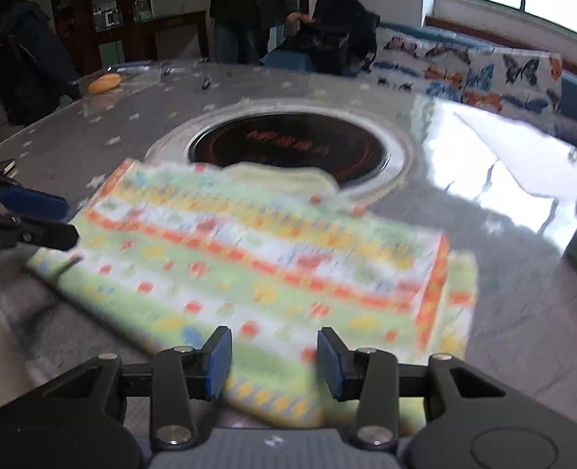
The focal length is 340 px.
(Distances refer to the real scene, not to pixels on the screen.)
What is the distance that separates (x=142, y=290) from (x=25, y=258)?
0.520 ft

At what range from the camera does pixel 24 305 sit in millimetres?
205

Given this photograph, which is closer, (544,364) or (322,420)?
(322,420)

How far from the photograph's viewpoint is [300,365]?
161 mm

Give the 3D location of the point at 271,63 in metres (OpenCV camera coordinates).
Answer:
(-0.073, -0.809, 1.484)

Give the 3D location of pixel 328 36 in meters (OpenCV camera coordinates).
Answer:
(0.209, -0.997, 1.513)

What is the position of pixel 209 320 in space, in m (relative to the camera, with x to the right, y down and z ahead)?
(-0.043, 0.046, 0.178)

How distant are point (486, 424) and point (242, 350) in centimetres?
13.2

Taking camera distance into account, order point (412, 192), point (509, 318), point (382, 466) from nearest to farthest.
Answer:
point (382, 466), point (509, 318), point (412, 192)

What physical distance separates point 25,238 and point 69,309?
70 mm

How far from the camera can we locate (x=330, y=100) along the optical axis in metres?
0.53

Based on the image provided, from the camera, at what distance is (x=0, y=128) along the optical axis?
2.89m

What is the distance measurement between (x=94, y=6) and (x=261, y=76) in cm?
415.8

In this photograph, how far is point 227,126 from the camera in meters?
0.44

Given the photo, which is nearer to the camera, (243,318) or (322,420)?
(322,420)

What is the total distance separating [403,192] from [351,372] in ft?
0.82

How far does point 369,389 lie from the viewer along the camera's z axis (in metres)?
0.07

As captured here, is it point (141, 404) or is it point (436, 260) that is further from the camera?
point (436, 260)

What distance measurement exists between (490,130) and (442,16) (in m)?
2.23

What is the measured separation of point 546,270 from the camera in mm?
228

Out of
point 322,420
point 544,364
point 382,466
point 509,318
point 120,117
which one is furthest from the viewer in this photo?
point 120,117

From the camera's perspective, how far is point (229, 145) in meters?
0.40

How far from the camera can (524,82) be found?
1.35 meters
